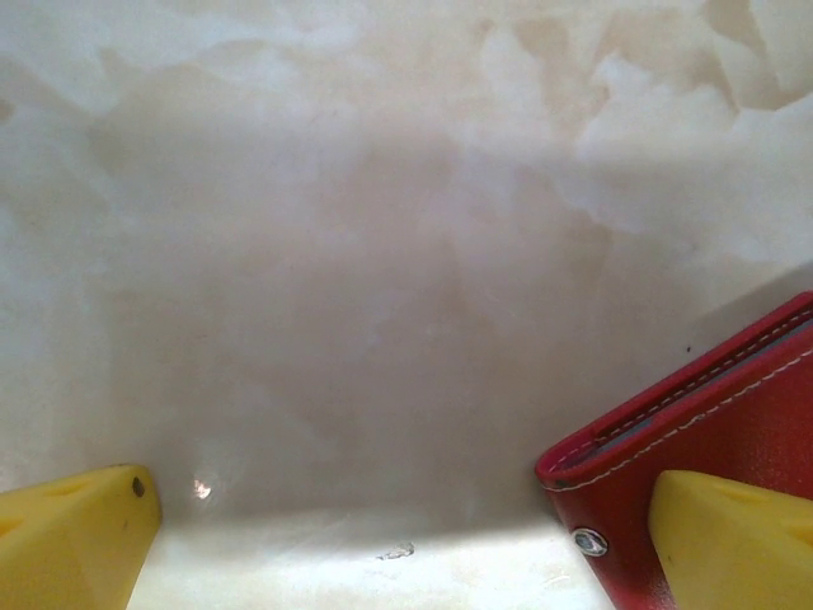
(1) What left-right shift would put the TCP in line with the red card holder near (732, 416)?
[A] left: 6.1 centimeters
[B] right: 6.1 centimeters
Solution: [B] right: 6.1 centimeters
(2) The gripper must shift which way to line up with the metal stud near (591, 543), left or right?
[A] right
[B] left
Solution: [A] right
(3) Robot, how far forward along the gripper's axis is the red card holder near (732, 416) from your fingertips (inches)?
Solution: 0.2 inches
